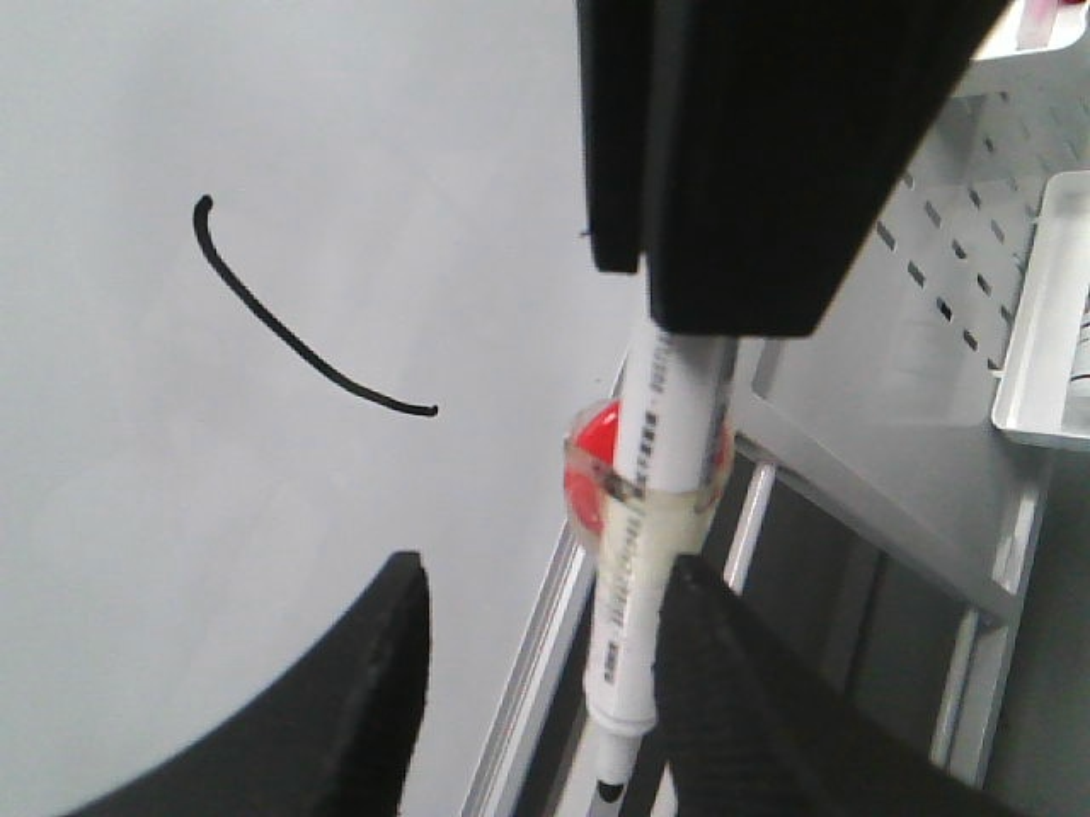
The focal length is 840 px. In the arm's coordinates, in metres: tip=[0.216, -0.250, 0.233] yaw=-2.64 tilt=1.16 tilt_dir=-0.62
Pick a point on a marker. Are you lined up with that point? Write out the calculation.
Marker: pixel (656, 513)
Going straight down, the gripper lands at: (620, 642)
Error right in the image ~ 0.016 m
Error up in the image ~ 0.012 m
Image right, in the arm's axes = (cos(yaw), sin(yaw)) = (cos(-2.64), sin(-2.64)) = (-0.877, -0.481)
Image up, in the arm's axes = (-sin(yaw), cos(yaw)) = (0.481, -0.877)
Move = error right * image right + error up * image up = 0.016 * (-0.877, -0.481) + 0.012 * (0.481, -0.877) = (-0.008, -0.018) m
New position = tip + move = (0.216, -0.250) + (-0.008, -0.018) = (0.208, -0.268) m
Length of the move = sqrt((-0.008)**2 + (-0.018)**2) = 0.01970 m
Lined up (within 0.02 m)? 0.01970 < 0.02, so yes
